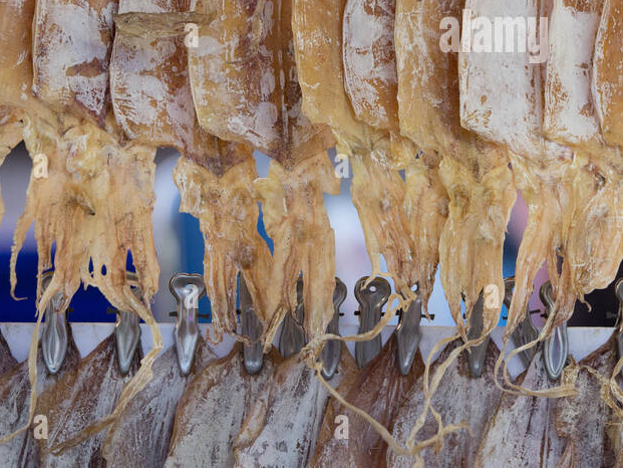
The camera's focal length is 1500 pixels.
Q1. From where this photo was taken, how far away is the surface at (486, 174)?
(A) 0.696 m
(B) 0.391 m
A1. A

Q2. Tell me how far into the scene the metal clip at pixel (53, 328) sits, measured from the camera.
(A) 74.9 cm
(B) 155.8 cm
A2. A

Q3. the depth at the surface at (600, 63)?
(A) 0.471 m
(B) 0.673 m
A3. B

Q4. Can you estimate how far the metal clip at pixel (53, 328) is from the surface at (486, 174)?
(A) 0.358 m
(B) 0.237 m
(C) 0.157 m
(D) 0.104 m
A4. B

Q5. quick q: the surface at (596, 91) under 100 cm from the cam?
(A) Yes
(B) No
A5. A

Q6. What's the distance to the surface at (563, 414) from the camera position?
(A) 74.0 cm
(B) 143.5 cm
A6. A

